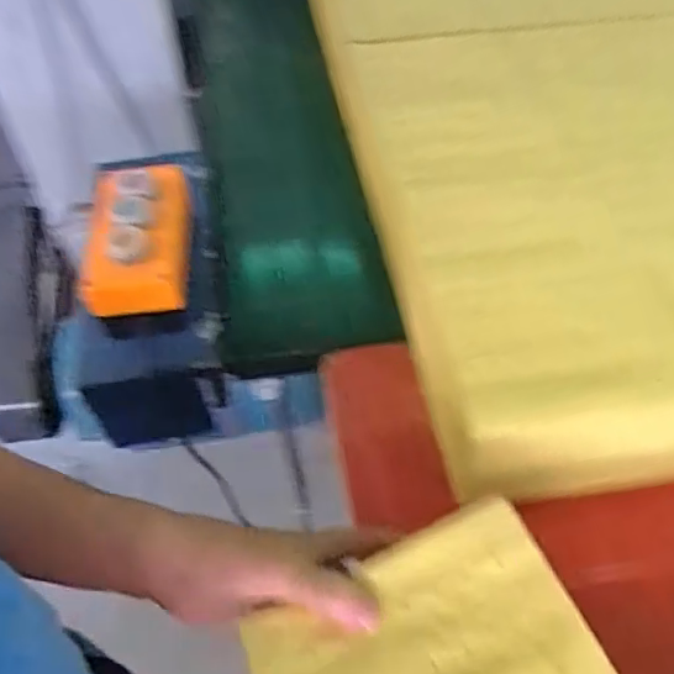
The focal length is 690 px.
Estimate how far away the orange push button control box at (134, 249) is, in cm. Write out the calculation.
Opposite edges: (134, 167), (134, 316)
True size ≈ 12.7 cm
Apparent size = 316 - 167 = 149 px
Depth = focal length × true size / apparent size = 690 × 12.7 / 149 = 58.8 cm
